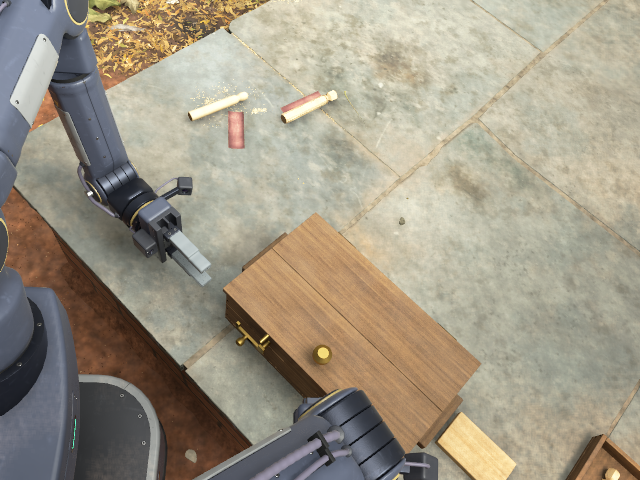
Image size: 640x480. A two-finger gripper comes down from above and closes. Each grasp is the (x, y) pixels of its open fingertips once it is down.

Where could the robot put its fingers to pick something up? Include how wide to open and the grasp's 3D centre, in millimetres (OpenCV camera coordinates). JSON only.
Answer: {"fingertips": [[305, 350], [334, 367]], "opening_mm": 48, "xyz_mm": [0, 173, 821]}

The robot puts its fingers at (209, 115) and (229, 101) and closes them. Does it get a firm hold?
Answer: No

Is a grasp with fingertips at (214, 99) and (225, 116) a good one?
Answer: Yes

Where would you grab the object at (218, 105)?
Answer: [[214, 98], [224, 118]]

